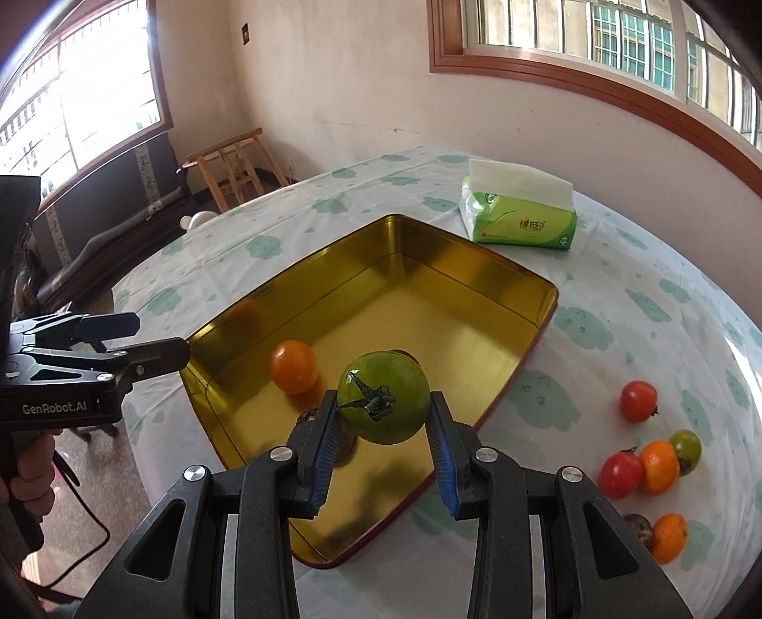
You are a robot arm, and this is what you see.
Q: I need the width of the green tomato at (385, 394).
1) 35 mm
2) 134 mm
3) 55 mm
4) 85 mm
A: 1
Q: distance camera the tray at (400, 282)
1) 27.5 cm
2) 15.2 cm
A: 1
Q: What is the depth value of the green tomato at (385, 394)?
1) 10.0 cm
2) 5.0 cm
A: 1
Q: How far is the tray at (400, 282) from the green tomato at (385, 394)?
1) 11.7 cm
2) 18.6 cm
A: 2
